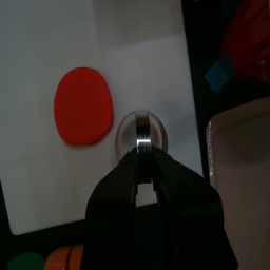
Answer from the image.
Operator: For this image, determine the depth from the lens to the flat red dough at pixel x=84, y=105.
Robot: 21.8 cm.
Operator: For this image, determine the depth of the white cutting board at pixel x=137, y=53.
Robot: 21.7 cm.
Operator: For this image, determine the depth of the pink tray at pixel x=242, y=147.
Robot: 23.6 cm.
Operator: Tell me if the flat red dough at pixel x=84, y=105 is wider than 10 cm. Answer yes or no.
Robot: No.
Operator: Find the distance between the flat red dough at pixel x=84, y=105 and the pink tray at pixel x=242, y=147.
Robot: 22.6 cm.
